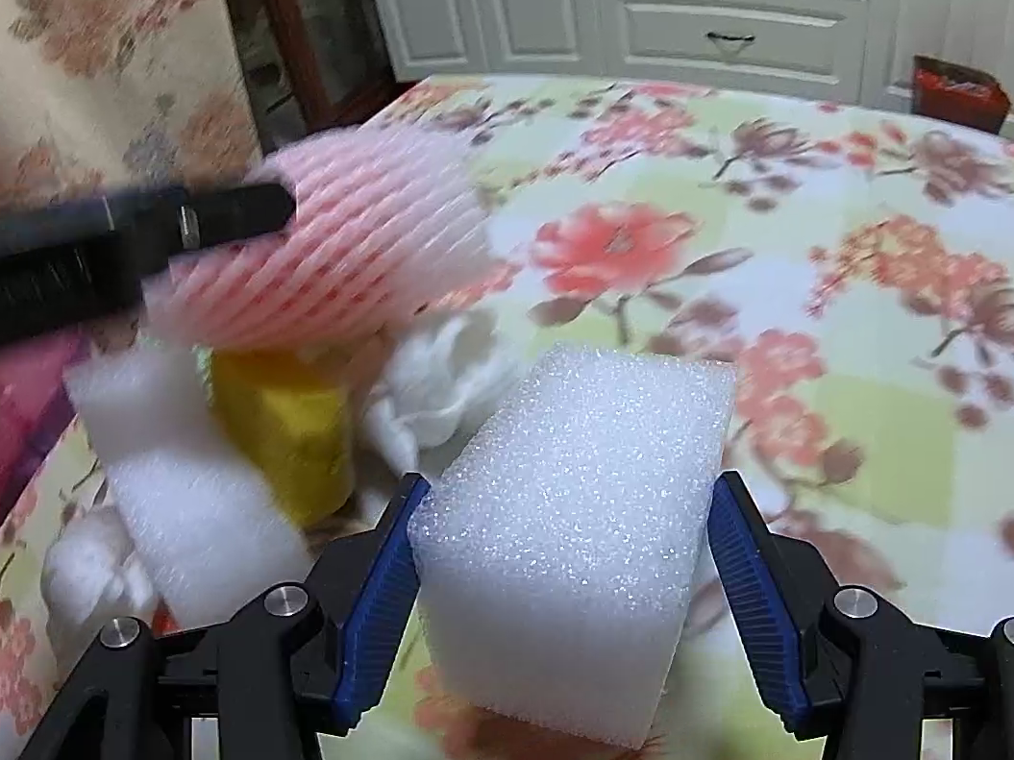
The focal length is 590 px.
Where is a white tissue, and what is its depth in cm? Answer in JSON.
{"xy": [453, 368], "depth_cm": 18.5}
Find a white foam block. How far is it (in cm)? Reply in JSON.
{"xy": [559, 537], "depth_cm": 10.1}
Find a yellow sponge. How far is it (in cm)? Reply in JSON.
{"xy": [282, 411], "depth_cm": 16.4}
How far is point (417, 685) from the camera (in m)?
0.15
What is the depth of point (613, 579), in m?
0.09
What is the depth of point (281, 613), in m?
0.07
